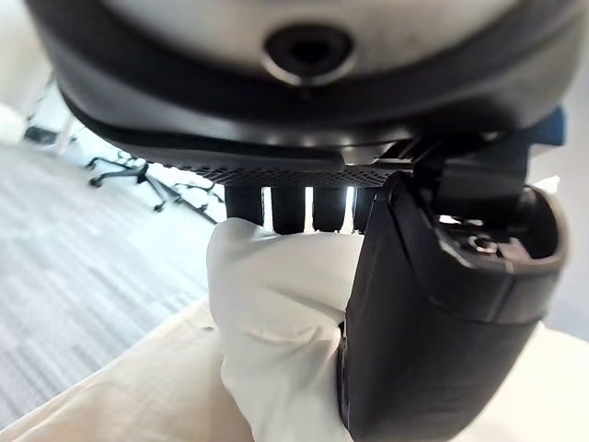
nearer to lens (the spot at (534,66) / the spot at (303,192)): the spot at (534,66)
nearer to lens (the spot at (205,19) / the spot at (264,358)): the spot at (205,19)
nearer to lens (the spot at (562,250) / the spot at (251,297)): the spot at (562,250)
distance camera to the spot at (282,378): 11 cm
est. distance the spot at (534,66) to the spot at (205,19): 5 cm
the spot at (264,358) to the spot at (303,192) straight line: 7 cm
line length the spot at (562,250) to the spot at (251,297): 10 cm
